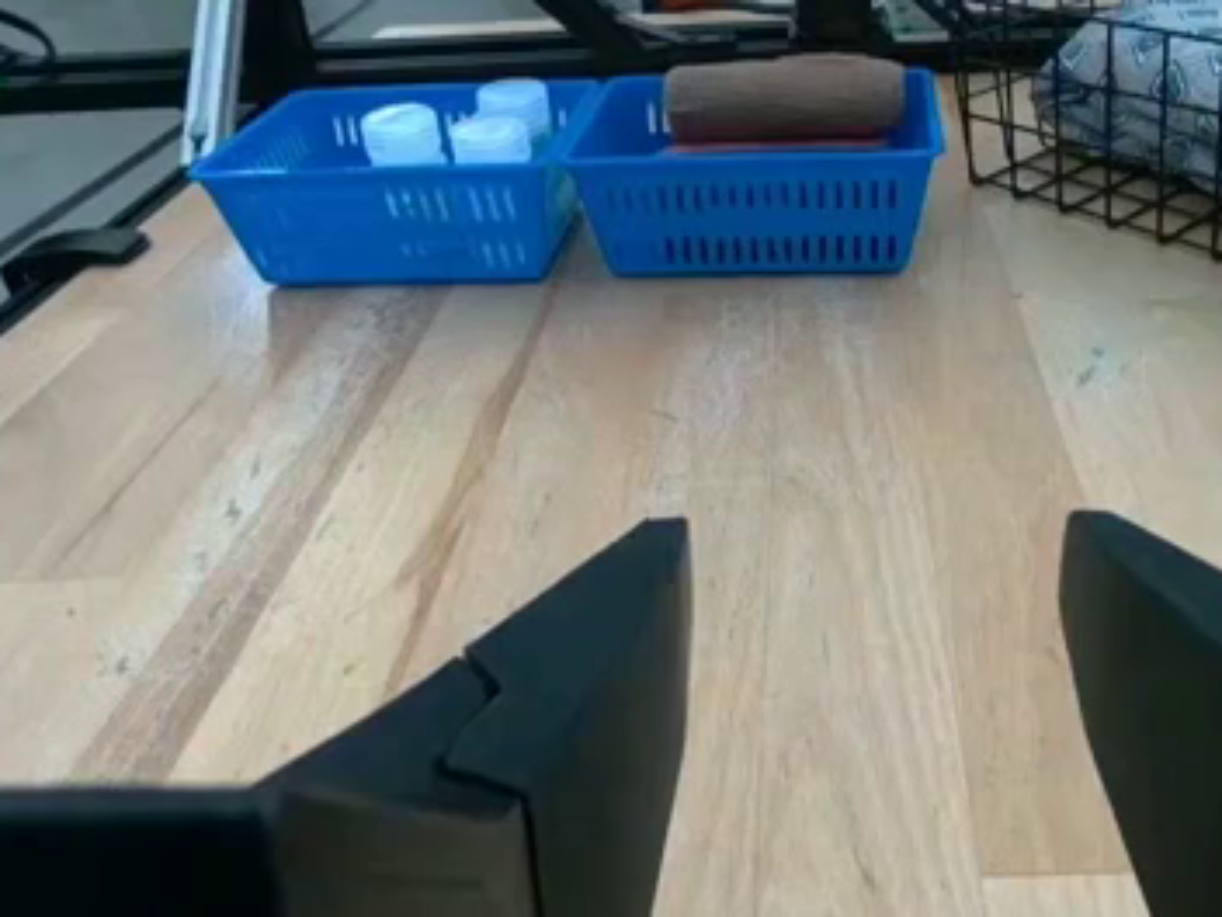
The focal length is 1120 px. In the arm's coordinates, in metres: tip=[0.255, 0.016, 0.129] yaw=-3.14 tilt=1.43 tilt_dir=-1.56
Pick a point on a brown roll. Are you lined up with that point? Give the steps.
Brown roll: pixel (817, 95)
Where the gripper would land if lowered straight down: below the picture
Error right in the picture ≈ 0.005 m
Error up in the picture ≈ 0.398 m
Picture right, in the arm's axes = (cos(yaw), sin(yaw)) = (cos(-3.14), sin(-3.14)) = (-1.000, -0.002)
Picture up, in the arm's axes = (-sin(yaw), cos(yaw)) = (0.002, -1.000)
Move = error right · picture right + error up · picture up = 0.005 · (-1.000, -0.002) + 0.398 · (0.002, -1.000) = (-0.004, -0.398) m
Target = tip + move = (0.255, 0.016) + (-0.004, -0.398) = (0.251, -0.382) m
Length of the move = √((-0.004)² + (-0.398)²) = 0.398 m
Lined up (within 0.02 m)? 0.398 ≥ 0.02, so no
